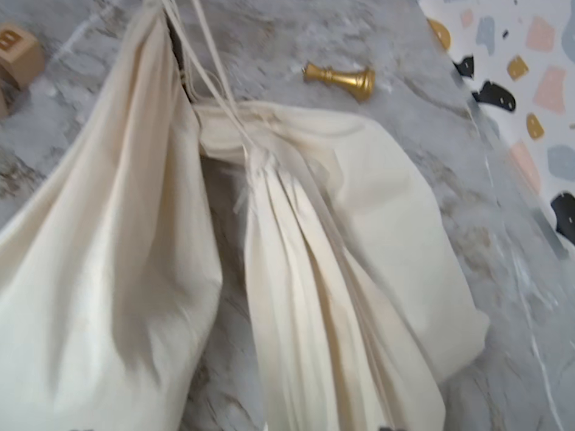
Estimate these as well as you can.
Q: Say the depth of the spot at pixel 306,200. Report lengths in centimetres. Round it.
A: 21cm.
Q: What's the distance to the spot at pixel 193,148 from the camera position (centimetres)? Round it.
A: 25cm.
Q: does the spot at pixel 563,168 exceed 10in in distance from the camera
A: Yes.
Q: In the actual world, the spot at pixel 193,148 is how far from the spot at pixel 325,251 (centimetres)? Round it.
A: 11cm.
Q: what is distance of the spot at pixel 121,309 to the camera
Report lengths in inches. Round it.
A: 7in.
